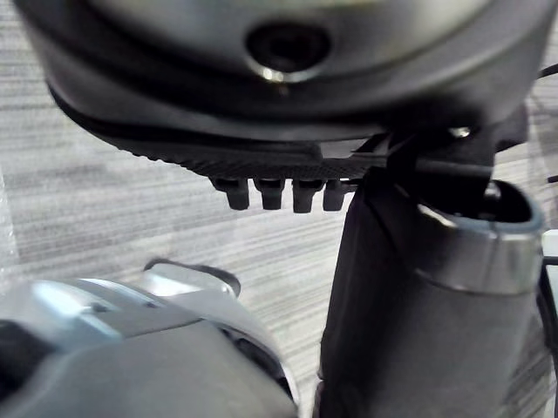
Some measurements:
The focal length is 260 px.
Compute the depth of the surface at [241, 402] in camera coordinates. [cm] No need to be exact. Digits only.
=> 16
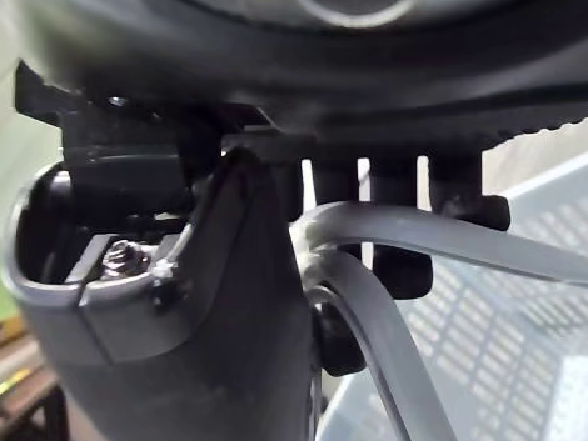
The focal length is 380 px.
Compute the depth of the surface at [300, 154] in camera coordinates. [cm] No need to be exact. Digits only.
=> 9
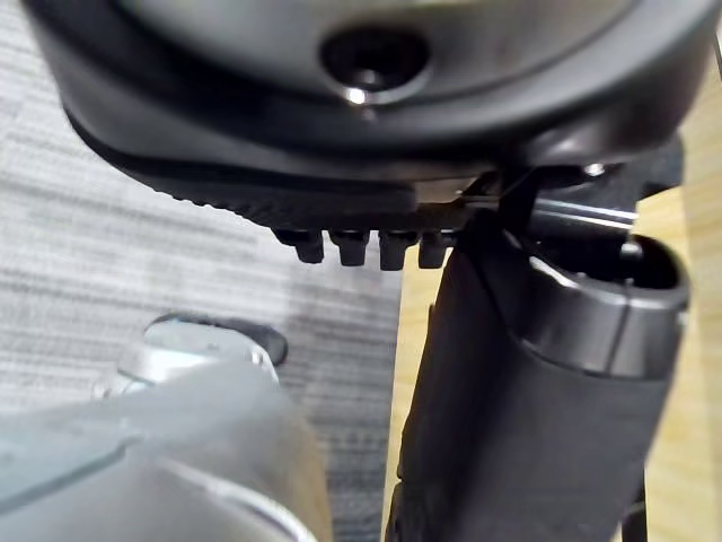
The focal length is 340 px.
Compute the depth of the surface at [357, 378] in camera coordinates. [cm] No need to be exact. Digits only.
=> 61
